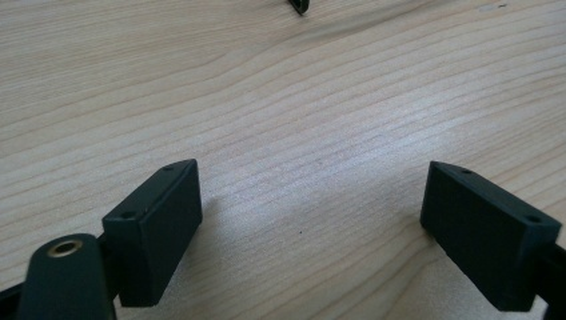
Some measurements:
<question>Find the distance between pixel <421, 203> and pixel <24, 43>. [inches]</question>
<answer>7.9 inches</answer>
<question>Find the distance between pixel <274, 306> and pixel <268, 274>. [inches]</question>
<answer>0.4 inches</answer>
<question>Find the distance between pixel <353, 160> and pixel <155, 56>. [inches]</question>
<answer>4.2 inches</answer>
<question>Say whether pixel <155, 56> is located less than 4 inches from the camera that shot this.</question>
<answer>No</answer>
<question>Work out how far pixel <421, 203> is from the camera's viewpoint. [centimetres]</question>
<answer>10.7 centimetres</answer>
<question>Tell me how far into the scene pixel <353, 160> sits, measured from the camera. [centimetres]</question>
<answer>11.5 centimetres</answer>
